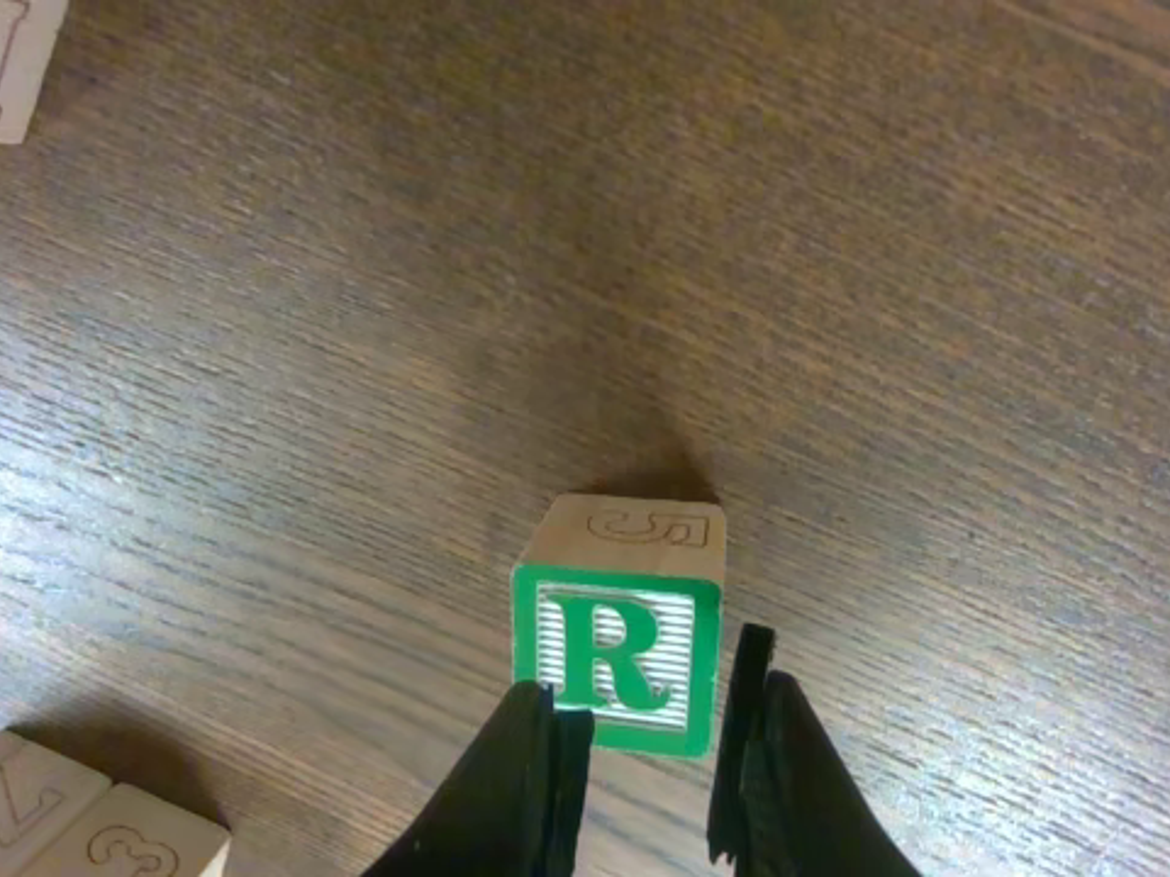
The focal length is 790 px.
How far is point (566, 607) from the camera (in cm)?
11.2
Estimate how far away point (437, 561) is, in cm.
15.0
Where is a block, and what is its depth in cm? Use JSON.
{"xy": [620, 571], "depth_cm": 11.1}
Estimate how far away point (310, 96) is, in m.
0.129
